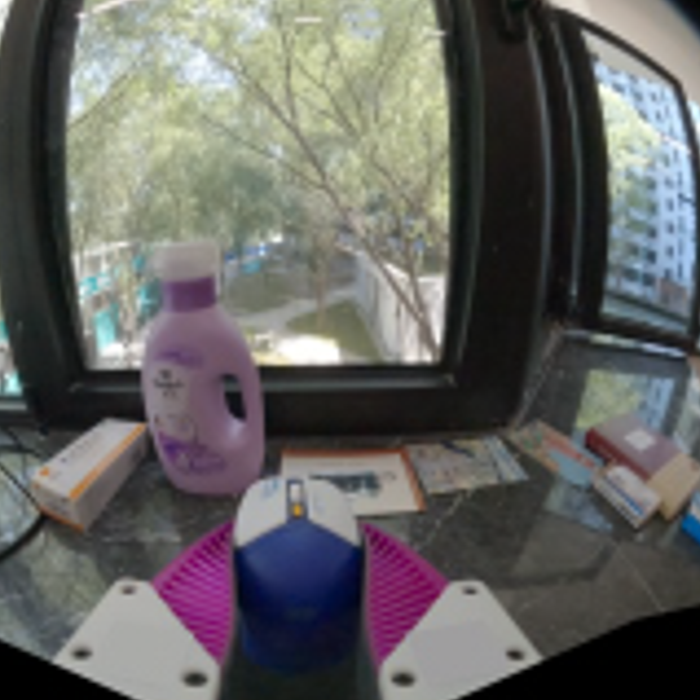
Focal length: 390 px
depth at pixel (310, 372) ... 20.0 inches.
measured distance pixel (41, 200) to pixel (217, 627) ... 20.7 inches.
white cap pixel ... (187, 261)
